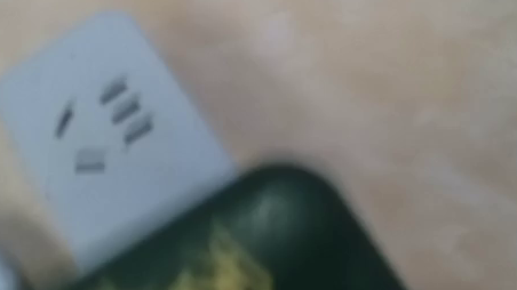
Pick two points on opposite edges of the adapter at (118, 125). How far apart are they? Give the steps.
Physical span ≈ 4.4 cm
Endpoints: (32, 180), (180, 86)
Span in the image = √((180 − 32)² + (180 − 86)²) = 175 px
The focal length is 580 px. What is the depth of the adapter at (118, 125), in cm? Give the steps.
Distance = focal length × physical span ÷ span in the image = 580 × 4.4 ÷ 175 = 14.6 cm
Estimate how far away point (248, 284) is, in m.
0.076
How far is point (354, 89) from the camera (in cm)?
18.1
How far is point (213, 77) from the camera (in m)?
0.180
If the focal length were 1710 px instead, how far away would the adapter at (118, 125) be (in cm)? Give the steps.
Distance = focal length × physical span ÷ span in the image = 1710 × 4.4 ÷ 175 = 43.0 cm
